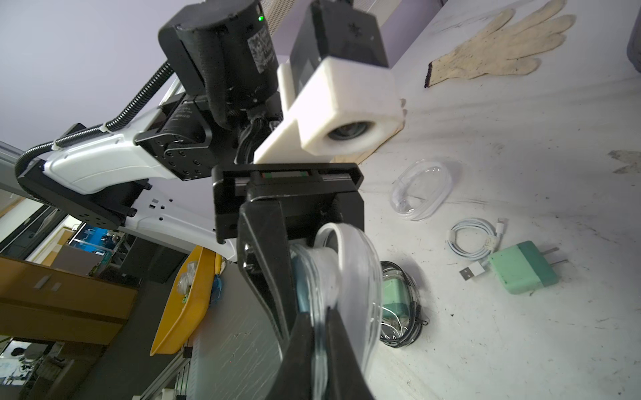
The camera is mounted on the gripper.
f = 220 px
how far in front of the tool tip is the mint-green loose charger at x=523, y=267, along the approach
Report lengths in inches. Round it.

~5 in

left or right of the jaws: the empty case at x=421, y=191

right

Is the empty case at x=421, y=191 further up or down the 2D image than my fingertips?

up

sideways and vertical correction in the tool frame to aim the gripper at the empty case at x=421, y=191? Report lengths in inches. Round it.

right 7 in, down 3 in

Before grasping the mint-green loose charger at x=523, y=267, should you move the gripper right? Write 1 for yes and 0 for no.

1

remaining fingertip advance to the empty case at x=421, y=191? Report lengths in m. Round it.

~0.29 m

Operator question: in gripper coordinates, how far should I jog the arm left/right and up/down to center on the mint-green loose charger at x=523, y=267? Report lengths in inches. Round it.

right 9 in, down 3 in

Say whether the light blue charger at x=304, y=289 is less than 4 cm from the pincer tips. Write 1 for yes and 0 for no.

1

